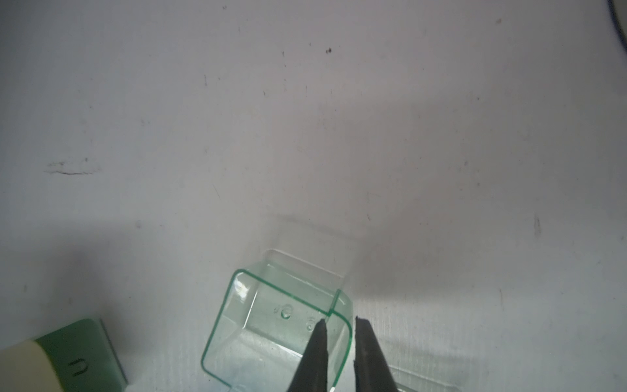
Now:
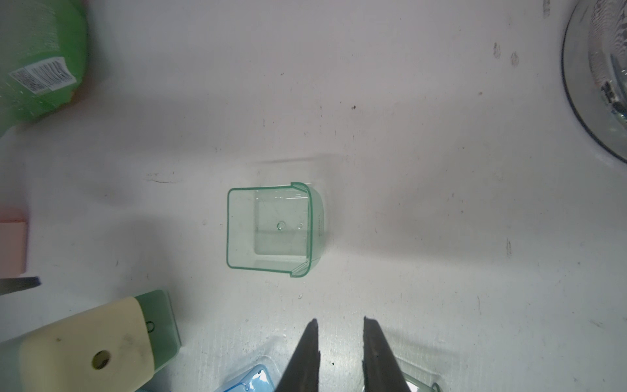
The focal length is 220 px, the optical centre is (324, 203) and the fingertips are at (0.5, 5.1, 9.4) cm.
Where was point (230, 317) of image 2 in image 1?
[188, 342]
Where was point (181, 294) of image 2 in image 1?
[118, 320]
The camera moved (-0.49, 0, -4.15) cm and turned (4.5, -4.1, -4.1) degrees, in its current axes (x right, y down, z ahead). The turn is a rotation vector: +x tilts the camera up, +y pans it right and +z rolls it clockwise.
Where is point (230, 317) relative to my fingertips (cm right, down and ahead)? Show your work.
Match in image 1: (188, 342)
Lens distortion: small
Without the rotation = (188, 342) rotated by (-4.5, 4.1, 4.1) degrees = (192, 351)
Disparity in x = 192 - 230 = -38 px
Pixels from centre = 192 - 324 = -132 px
Depth = (focal length * move right - pixels from centre * move ahead) / disparity = (220 * (-0.49) - (-132) * (-4.15)) / (-38) = (-107.8 - 547.8) / (-38) = -655.6 / (-38) = 17.3 cm
Right of the camera ~ -7.5 cm
Down from the camera ~ 8.4 cm
Offset = (right, down, depth) - fingertips = (-7.5, 8.4, 17.3) - (0.5, 5.1, 9.4) = (-8.0, 3.3, 7.9) cm
Between the fingers? no
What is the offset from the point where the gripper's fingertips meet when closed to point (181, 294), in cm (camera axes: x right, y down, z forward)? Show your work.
Match in image 1: (118, 320)
Lens distortion: small
Without the rotation = (118, 320) rotated by (-4.5, 4.1, 4.1) degrees = (130, 320)
Disparity in x = 130 - 181 = -51 px
Pixels from centre = 130 - 324 = -194 px
Depth = (focal length * move right - pixels from centre * move ahead) / disparity = (220 * (-0.49) - (-194) * (-4.15)) / (-51) = (-107.8 - 805.1) / (-51) = -912.9 / (-51) = 17.9 cm
Right of the camera ~ -11.8 cm
Down from the camera ~ 7.0 cm
Offset = (right, down, depth) - fingertips = (-11.8, 7.0, 17.9) - (0.5, 5.1, 9.4) = (-12.3, 1.9, 8.5) cm
Between the fingers? no
